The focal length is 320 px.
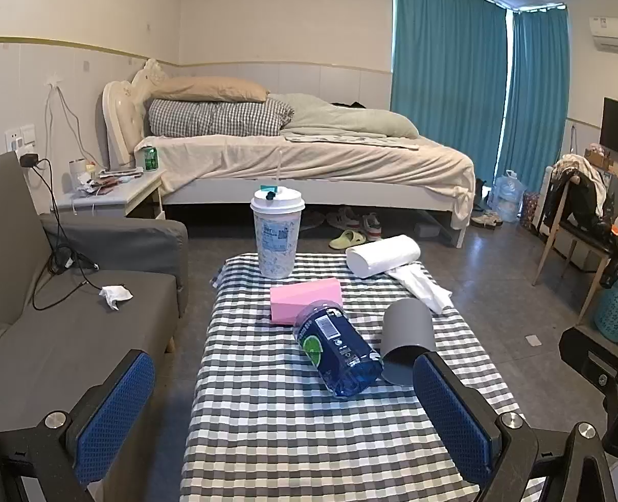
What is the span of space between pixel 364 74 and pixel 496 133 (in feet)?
6.009

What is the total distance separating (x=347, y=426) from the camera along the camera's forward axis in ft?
0.989

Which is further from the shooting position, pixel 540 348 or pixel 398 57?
pixel 398 57

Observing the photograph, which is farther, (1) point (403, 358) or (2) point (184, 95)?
(2) point (184, 95)

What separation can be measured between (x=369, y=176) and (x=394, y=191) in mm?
175

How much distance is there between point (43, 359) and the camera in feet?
1.672

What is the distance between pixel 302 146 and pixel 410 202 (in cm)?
69.9

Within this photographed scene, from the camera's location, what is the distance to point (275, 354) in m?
0.388

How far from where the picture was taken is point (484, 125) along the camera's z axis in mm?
3165

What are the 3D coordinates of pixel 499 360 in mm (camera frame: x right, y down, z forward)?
(788, 430, 1057)

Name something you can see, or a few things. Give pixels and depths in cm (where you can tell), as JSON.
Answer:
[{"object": "blue bottle", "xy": [338, 354], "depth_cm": 31.9}, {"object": "grey sofa", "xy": [13, 323]}, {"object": "white lidded drink cup", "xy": [276, 236], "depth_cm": 50.8}, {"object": "pink box", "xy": [304, 297], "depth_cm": 42.0}, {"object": "grey cup", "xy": [407, 338], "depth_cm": 34.0}, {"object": "checked table", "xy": [320, 466], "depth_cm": 25.4}]

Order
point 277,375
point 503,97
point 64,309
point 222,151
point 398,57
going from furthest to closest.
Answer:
point 503,97
point 398,57
point 222,151
point 64,309
point 277,375

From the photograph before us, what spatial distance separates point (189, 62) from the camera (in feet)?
8.312

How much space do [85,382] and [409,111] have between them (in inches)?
137.24

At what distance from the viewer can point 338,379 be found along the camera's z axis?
0.307 metres

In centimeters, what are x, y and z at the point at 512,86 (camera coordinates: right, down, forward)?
(252.6, -201.7, 285.8)

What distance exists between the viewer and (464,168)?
66.80 inches

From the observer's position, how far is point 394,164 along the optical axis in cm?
166.9
